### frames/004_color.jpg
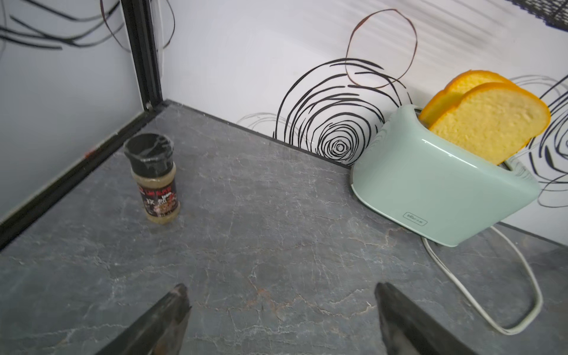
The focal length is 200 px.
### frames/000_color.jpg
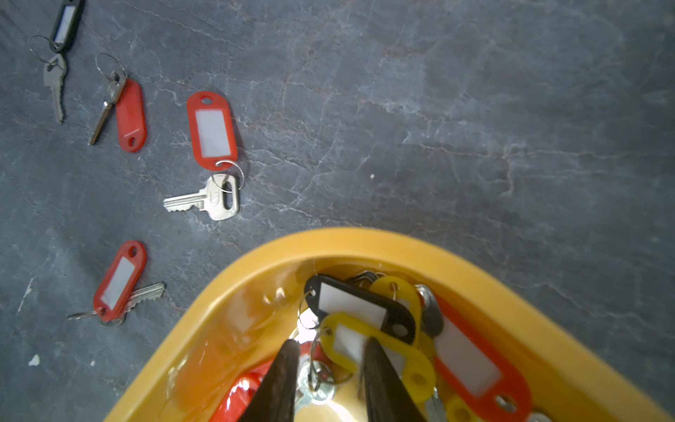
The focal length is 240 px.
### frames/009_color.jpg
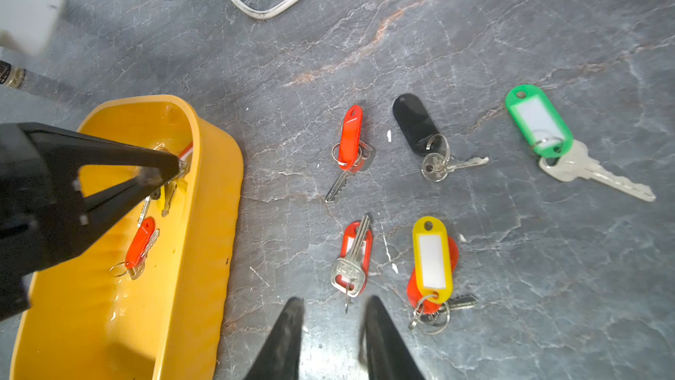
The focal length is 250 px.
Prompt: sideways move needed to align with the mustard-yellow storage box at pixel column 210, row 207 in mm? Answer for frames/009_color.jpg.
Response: left: 93 millimetres

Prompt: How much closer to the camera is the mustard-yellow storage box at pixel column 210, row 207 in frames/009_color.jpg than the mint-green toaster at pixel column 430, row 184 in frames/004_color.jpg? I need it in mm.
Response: 96 millimetres

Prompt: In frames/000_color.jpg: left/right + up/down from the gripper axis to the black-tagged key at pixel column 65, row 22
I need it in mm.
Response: left: 211 millimetres, up: 128 millimetres

